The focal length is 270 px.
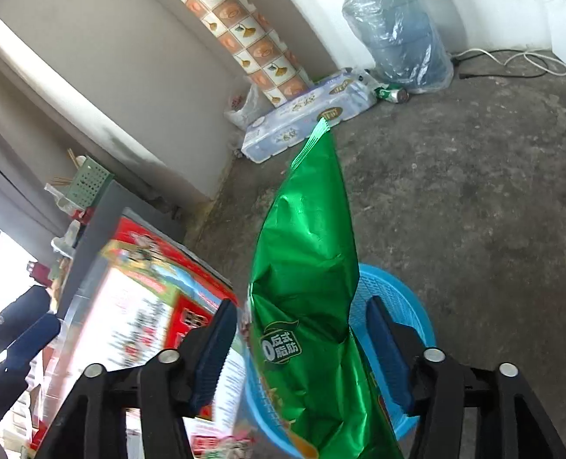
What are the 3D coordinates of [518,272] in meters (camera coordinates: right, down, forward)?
(0.412, 0.073, 0.327)

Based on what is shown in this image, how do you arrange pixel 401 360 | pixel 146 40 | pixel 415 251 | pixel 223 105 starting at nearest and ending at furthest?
pixel 401 360
pixel 415 251
pixel 146 40
pixel 223 105

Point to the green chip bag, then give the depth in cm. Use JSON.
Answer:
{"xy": [309, 300], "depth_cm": 10.7}

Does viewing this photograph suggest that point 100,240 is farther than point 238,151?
No

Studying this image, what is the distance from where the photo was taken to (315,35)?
86.6 cm

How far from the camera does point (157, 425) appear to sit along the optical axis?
0.152ft

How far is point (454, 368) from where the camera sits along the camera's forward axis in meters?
0.061

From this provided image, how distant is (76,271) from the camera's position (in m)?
0.734

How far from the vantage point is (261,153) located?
3.275 feet

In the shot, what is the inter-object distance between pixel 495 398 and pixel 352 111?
2.990 ft

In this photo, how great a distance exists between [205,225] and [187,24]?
3.168 ft

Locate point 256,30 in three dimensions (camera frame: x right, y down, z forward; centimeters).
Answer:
(-10.6, -69.6, 73.6)

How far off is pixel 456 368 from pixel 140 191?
45.05 inches

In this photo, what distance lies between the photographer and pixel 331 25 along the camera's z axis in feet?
2.636

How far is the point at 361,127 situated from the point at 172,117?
72.3 centimetres

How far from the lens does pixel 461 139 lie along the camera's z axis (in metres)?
0.533

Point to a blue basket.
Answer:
(401,317)

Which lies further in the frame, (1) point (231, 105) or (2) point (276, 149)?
(1) point (231, 105)

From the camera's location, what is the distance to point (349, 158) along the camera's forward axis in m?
0.736
